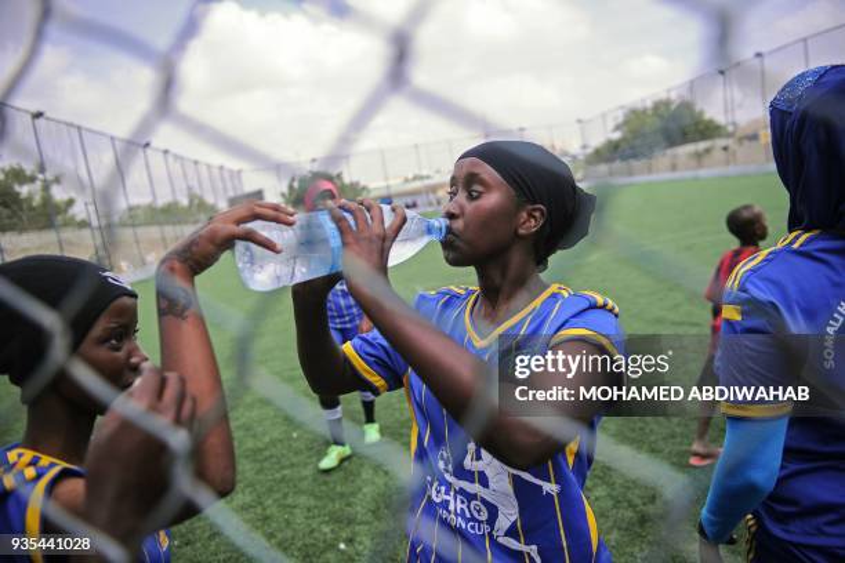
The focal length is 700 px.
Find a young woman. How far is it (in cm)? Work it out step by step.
Pixel: (343, 333)
Opposite edges: (323, 178), (348, 457)
Span in pixels = √((348 − 323)² + (457 − 178)²) = 280 px
Actual span ≈ 143.1 cm
Depth = focal length × actual span / span in pixels = 700 × 143.1 / 280 = 357.8 cm
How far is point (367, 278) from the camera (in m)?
1.187
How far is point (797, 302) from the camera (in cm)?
131.9
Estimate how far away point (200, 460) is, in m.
1.061
